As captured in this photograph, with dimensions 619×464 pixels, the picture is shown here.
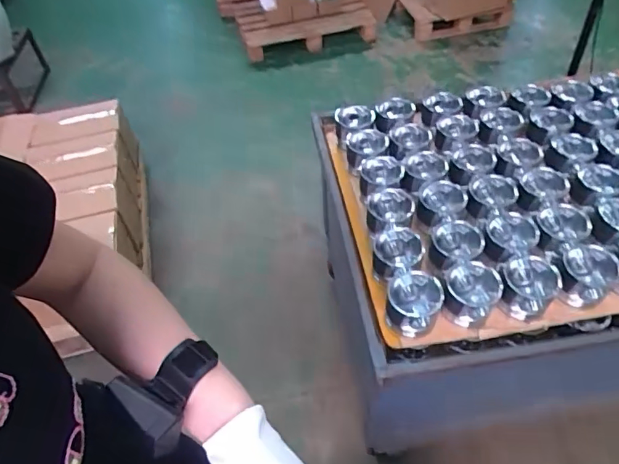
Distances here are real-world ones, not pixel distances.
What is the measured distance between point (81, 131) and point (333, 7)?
1619 millimetres

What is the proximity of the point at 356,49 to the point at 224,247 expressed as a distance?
4.814 feet

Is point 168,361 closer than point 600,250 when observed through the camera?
Yes

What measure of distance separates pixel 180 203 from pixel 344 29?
1.39 meters

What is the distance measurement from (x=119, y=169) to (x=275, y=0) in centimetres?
138.0

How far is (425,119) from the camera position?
1218mm

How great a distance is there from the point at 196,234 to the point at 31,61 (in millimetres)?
1394

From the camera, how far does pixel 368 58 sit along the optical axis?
8.996 feet

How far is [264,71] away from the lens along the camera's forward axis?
8.062 ft

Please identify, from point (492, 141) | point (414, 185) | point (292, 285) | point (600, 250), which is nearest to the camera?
point (600, 250)

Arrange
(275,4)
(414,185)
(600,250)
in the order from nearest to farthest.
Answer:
1. (600,250)
2. (414,185)
3. (275,4)

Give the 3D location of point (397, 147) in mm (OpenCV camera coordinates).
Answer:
(197, -191, 1068)

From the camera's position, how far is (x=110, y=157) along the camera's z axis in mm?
1673

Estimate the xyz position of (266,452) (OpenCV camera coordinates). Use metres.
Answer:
(-0.033, 0.171, 0.367)

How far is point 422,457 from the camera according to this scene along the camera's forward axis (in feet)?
4.21

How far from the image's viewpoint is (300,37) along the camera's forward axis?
8.262 feet

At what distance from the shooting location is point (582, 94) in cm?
118.9

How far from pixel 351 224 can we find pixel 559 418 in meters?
0.75

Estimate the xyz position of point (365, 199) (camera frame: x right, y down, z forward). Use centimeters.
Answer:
(12.1, -7.0, 102.0)

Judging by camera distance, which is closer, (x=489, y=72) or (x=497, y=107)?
(x=497, y=107)

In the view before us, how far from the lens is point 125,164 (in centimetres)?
176.4

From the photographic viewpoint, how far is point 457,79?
2563 millimetres

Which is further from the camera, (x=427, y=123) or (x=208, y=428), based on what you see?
(x=427, y=123)
